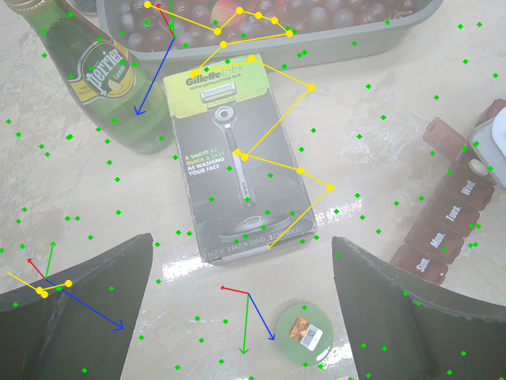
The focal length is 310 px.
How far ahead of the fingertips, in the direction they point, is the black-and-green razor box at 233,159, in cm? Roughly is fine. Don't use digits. twelve centimetres
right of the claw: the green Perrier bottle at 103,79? no
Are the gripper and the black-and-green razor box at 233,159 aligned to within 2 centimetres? no
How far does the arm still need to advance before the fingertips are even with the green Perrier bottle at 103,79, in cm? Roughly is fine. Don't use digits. thirteen centimetres
